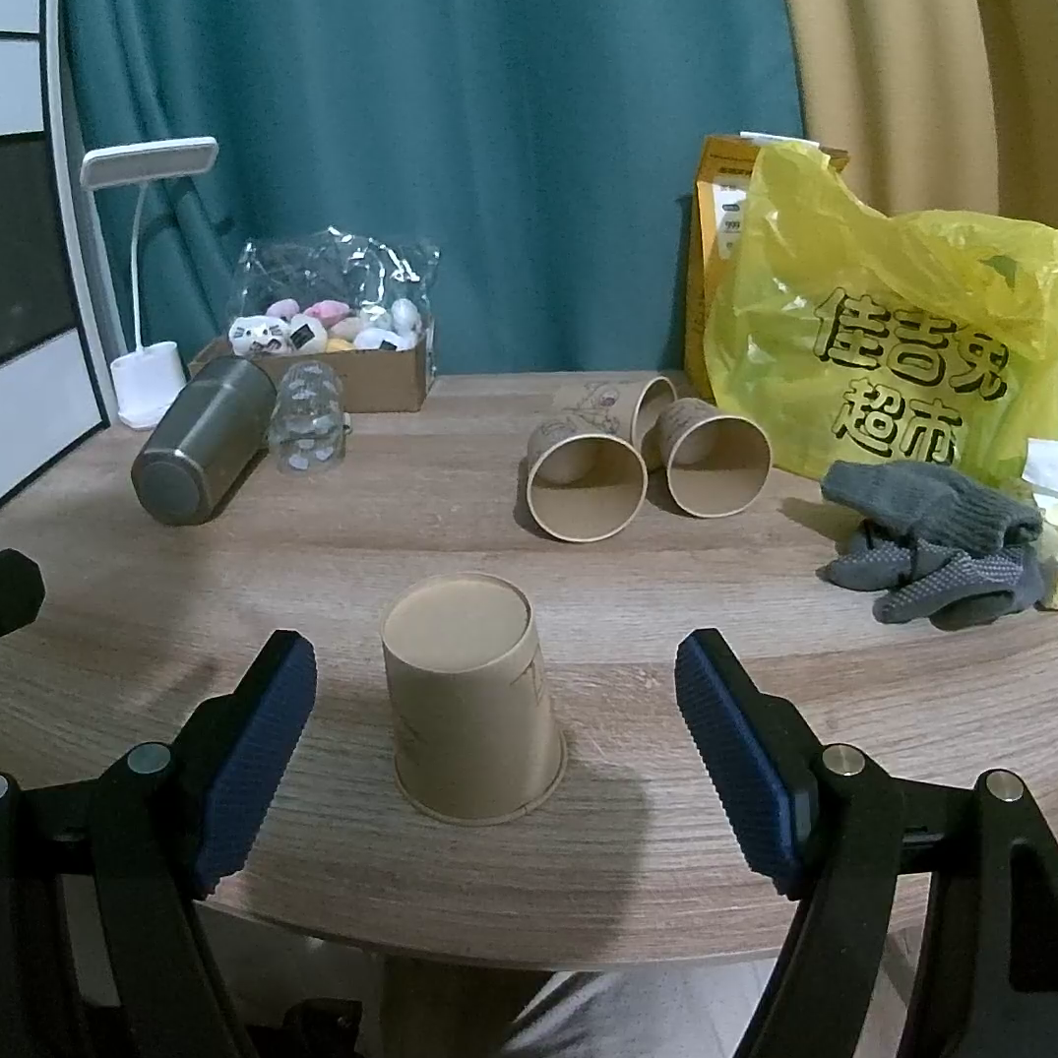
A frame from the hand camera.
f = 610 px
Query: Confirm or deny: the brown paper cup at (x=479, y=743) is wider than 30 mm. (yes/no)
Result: Yes.
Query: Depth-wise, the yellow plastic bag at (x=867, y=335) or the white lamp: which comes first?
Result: The yellow plastic bag.
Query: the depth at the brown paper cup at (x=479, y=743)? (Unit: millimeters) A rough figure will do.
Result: 196 mm.
